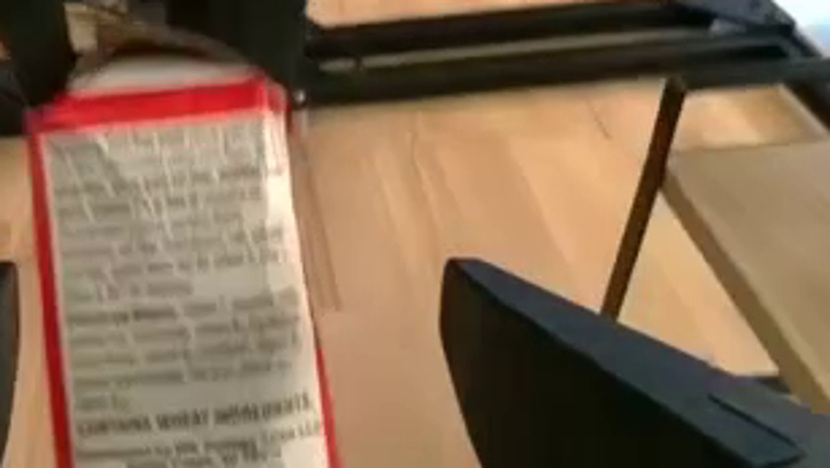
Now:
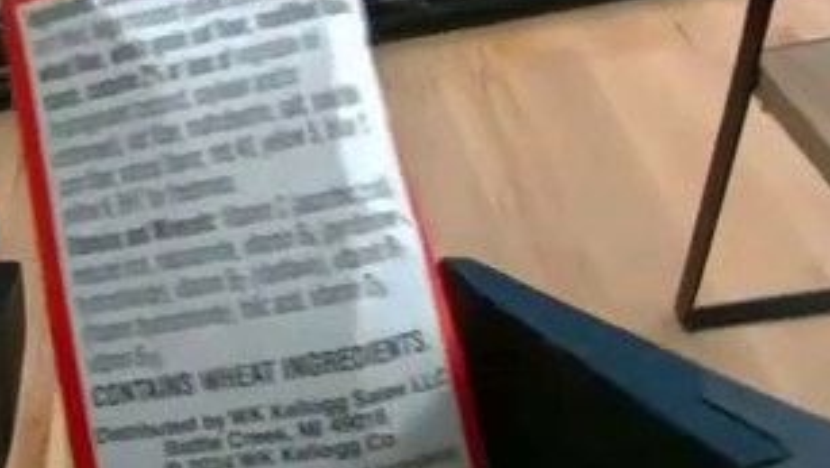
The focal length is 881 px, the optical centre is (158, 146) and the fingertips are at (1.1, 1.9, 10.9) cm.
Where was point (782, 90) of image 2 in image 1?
[686, 193]
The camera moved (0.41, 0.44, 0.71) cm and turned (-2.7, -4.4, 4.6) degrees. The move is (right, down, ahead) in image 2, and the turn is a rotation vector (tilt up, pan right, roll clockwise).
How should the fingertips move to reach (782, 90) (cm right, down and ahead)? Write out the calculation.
In image 1: (686, 193)
Lens distortion: small, but there's too little parallax to triangulate reliably
Depth ~ 27.6 cm
Right of the camera ~ 19.8 cm
Down from the camera ~ -1.8 cm
From the fingertips = (right, down, depth) - fingertips = (19.8, -1.8, 27.6) - (1.1, 1.9, 10.9) = (18.7, -3.7, 16.7) cm
Would closing now pinch that exact spot? no
